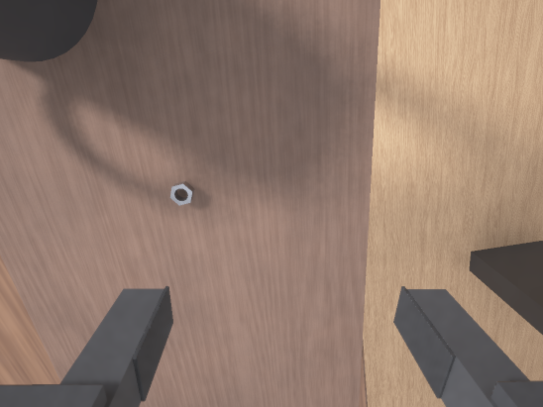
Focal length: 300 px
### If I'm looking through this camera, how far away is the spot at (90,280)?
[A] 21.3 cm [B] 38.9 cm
[A] 21.3 cm

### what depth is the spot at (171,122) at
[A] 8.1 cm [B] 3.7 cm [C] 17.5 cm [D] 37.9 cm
[C] 17.5 cm

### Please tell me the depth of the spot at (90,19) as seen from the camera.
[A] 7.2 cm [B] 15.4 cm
[B] 15.4 cm

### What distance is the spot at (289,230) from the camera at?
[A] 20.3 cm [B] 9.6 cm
[A] 20.3 cm

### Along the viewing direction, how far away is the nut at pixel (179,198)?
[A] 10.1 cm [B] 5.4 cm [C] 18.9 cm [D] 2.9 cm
[C] 18.9 cm

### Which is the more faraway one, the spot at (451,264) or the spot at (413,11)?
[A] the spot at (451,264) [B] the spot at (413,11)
[A] the spot at (451,264)

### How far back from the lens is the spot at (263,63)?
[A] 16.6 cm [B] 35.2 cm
[A] 16.6 cm

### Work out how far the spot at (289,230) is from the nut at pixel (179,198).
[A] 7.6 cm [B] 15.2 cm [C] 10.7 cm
[A] 7.6 cm

